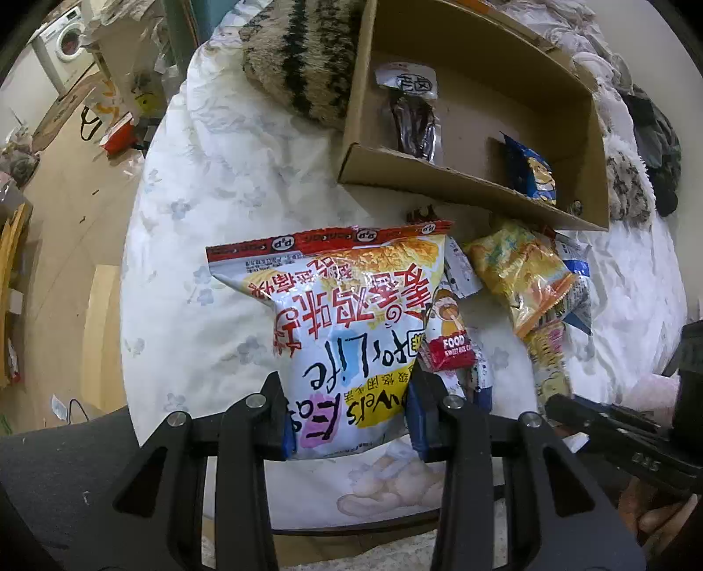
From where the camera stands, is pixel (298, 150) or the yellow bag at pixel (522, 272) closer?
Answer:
yellow bag at pixel (522, 272)
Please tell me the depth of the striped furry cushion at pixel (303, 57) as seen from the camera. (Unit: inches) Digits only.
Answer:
7.5
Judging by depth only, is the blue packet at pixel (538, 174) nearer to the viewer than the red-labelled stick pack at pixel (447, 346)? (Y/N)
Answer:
N
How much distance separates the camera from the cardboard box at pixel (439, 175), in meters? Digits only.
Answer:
0.167
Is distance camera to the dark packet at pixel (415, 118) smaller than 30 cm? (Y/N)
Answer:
Y
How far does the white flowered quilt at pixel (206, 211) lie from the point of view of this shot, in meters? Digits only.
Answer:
0.202
